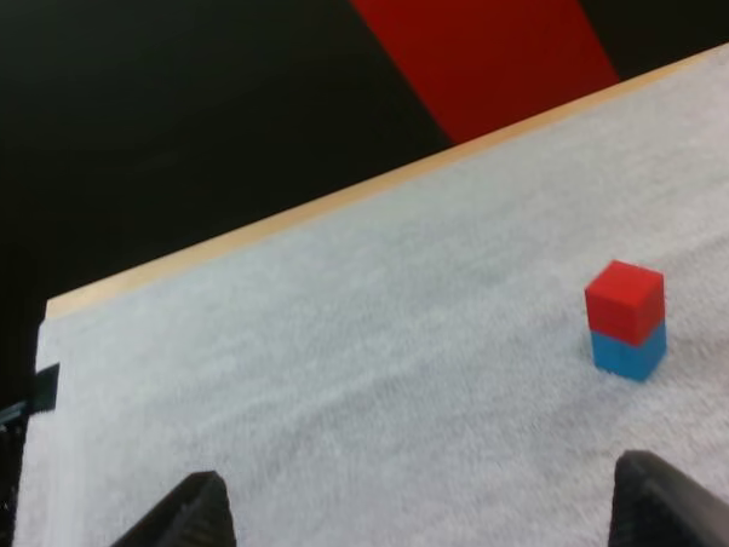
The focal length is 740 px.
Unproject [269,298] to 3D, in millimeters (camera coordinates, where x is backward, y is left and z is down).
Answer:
(-752, 97, 25)

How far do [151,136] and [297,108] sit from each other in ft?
0.706

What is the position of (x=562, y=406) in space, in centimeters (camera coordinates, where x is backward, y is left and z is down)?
(-54.2, -14.6, 9.8)

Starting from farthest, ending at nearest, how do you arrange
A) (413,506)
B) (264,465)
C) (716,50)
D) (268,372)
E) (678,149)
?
(716,50)
(678,149)
(268,372)
(264,465)
(413,506)

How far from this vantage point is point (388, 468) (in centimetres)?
53.7

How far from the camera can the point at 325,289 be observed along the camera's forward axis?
2.420ft

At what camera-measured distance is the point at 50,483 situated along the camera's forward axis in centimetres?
61.9

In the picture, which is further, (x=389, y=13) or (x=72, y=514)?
(x=389, y=13)

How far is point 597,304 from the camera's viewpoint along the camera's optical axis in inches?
20.29

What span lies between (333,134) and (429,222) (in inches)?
16.67

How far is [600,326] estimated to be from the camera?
1.734ft

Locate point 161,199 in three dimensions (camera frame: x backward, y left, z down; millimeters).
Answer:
(-1135, 308, -113)

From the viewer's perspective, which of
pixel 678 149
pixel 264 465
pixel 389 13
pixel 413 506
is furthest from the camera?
pixel 389 13

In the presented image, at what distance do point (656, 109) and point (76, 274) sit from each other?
85.9 cm

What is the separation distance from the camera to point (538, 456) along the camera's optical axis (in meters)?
0.512

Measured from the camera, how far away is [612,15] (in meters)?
1.186

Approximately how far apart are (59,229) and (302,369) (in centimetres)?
63.2

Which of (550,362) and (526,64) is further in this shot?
(526,64)

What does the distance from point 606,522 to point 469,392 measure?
0.494 ft

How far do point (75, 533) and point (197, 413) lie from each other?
13.1cm

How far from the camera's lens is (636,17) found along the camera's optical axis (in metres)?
1.198

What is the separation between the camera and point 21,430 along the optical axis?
69.4 cm
